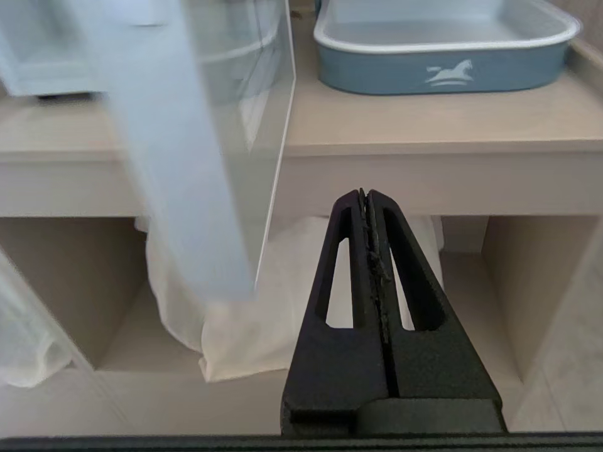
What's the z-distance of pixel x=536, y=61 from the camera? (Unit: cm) Close to 47.1 cm.
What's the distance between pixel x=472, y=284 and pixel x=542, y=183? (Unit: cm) I'd say 48.8 cm.
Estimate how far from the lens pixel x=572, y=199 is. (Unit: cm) Estimated at 45.0 cm.
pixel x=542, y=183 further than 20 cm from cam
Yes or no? yes
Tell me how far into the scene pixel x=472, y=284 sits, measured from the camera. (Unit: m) Roughly 0.879 m from the viewpoint.
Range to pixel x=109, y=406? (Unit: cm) 91.4 cm or so.
